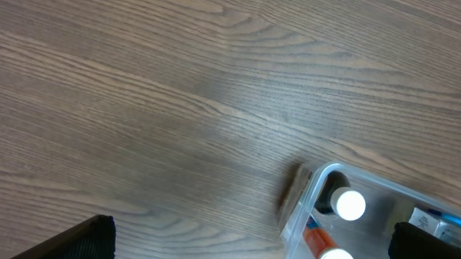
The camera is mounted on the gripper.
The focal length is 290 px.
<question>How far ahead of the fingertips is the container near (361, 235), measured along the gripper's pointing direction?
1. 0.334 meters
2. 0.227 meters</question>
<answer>2. 0.227 meters</answer>
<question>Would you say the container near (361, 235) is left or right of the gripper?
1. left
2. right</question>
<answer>2. right</answer>
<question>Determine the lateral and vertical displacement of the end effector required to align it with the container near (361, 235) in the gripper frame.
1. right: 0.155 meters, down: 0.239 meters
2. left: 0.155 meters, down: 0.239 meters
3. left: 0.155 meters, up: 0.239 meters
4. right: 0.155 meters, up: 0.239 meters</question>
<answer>1. right: 0.155 meters, down: 0.239 meters</answer>
